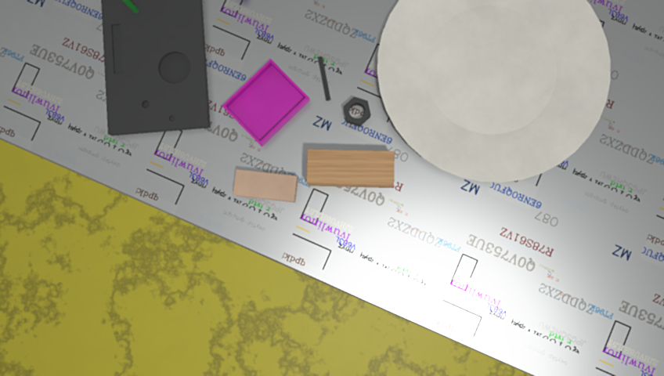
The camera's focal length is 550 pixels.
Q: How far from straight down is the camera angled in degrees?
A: about 4°
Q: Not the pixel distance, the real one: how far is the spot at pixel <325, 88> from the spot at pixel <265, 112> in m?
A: about 0.07 meters
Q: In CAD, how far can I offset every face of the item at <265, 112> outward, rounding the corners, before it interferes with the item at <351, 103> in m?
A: about 0.04 meters
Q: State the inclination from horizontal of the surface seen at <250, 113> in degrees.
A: about 0°
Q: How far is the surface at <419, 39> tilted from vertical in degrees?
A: about 71°
